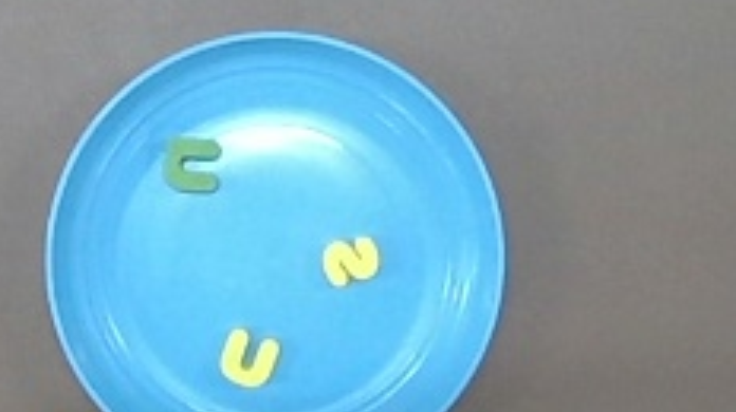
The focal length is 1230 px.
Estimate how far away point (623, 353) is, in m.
0.560
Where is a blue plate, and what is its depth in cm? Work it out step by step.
Position in the image: (277, 242)
Opposite edges: (49, 259), (502, 259)
Size in pixels = 502 - 49 = 453 px
True size ≈ 19.5 cm
Depth = focal length * true size / size in pixels = 1230 * 19.5 / 453 = 52.9 cm
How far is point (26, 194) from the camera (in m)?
0.549
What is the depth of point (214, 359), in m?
0.552
